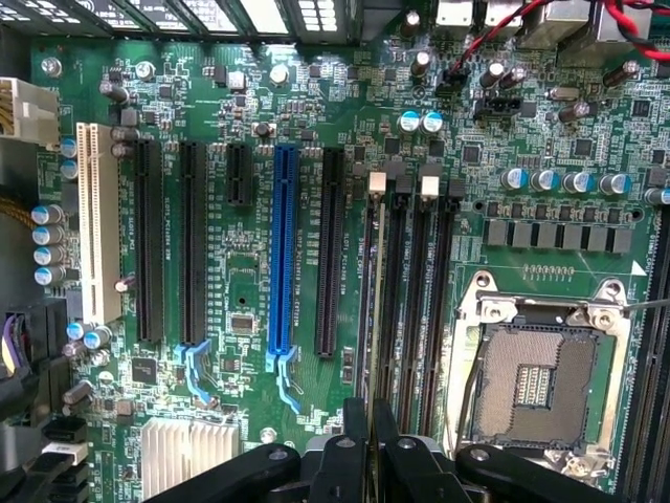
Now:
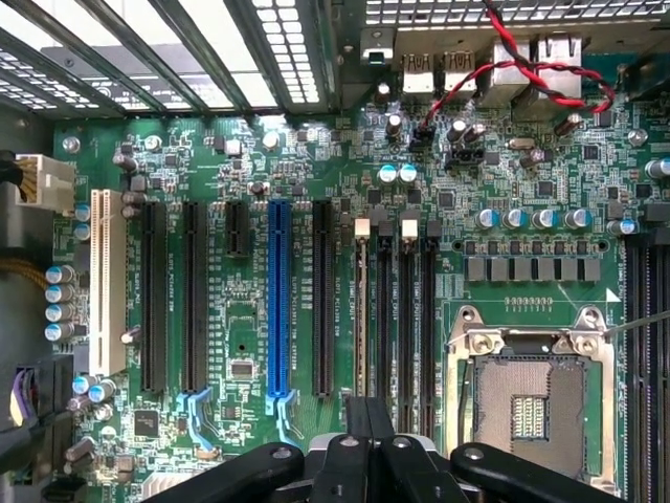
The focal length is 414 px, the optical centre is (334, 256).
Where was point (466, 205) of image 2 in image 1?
[493, 162]
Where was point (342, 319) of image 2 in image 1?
[349, 277]
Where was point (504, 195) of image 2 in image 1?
[536, 152]
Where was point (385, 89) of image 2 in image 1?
[415, 19]
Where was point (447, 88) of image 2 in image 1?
[488, 22]
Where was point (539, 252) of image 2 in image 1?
[567, 218]
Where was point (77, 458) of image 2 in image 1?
[76, 401]
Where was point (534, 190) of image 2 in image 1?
[570, 148]
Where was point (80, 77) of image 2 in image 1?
out of view
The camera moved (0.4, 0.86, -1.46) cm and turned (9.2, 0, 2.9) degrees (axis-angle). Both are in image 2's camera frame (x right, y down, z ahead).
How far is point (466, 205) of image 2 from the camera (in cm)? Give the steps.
Match in image 1: (493, 162)
Lens distortion: small
Corrected for the turn = (493, 162) rotated by (-9.2, 0, -2.9) degrees = (486, 222)
Disparity in x = 486 - 466 = 20 px
Pixels from centre = 486 - 334 = 152 px
Depth = (focal length · move right - pixels from centre · move ahead) / disparity = (414 · 0.4 - 152 · (-1.46)) / 20 = (165.6 - (-221.92)) / 20 = 387.52 / 20 = 19.4 cm
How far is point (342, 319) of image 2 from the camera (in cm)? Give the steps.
Match in image 1: (349, 277)
Lens distortion: small
Corrected for the turn = (349, 277) rotated by (-9.2, 0, -2.9) degrees = (352, 344)
Disparity in y = 344 - 319 = 25 px
Pixels from centre = 344 - 256 = 88 px
Depth = (focal length · move down - pixels from centre · move ahead) / disparity = (414 · 0.86 - 88 · (-1.46)) / 25 = (356.04 - (-128.48)) / 25 = 484.52 / 25 = 19.4 cm
